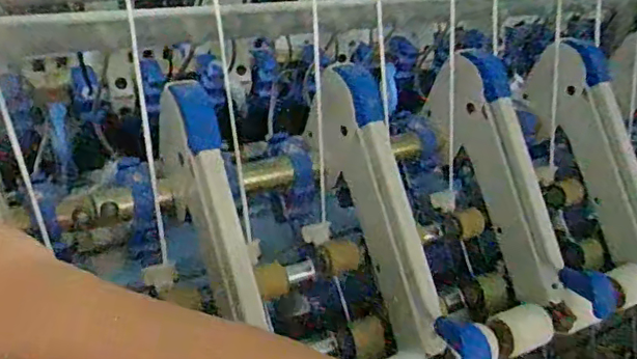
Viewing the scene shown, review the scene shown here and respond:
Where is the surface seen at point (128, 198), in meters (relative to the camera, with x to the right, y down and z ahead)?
(-0.148, 0.015, 0.457)

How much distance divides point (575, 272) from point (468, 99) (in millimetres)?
225

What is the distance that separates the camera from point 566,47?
0.62m

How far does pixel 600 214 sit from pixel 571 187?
43 mm

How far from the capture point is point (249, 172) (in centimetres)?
51.6

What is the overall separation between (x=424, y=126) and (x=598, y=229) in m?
0.23

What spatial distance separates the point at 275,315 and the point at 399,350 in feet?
0.40

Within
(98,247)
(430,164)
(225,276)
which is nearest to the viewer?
(225,276)

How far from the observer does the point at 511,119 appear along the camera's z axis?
1.728 feet

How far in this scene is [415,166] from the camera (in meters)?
0.61

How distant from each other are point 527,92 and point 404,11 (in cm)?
19.8

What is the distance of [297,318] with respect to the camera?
508 millimetres

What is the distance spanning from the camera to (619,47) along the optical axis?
0.73 metres

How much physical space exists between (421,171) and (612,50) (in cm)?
33.7

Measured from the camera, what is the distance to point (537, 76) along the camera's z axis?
2.180 feet

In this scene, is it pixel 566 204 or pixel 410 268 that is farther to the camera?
pixel 566 204

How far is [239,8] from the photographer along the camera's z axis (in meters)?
0.52

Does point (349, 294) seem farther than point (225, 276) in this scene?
Yes

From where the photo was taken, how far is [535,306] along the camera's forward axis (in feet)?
1.68

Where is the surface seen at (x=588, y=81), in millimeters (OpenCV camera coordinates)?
(288, -104, 611)

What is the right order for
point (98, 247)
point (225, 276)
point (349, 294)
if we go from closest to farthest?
point (225, 276) → point (98, 247) → point (349, 294)

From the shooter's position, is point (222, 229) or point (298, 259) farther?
point (298, 259)

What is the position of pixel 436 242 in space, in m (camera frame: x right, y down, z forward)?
(0.118, 0.063, 0.574)
